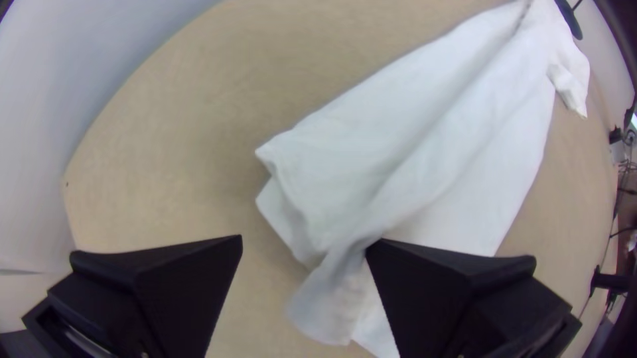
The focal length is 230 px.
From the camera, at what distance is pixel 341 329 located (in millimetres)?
116

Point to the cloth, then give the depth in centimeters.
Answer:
[412, 166], 12.5 centimeters

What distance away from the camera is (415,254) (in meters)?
0.069

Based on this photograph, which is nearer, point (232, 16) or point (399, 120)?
point (399, 120)

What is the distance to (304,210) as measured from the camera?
0.399ft

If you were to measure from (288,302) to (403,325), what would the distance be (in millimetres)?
108

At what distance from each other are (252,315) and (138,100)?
25.6cm

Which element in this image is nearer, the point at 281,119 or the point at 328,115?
the point at 328,115

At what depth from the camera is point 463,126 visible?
12.7cm

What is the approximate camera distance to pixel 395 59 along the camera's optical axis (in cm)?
17.8

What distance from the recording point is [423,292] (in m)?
0.062

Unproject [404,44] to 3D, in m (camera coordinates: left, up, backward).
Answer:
(-0.101, 0.137, -0.179)

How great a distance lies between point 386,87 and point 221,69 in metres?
0.153

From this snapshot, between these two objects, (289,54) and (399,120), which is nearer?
(399,120)

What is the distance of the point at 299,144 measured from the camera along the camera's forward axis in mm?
140

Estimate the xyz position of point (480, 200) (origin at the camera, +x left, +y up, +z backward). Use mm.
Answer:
(-146, -14, -146)

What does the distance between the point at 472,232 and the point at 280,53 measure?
0.747ft

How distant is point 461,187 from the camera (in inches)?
5.82
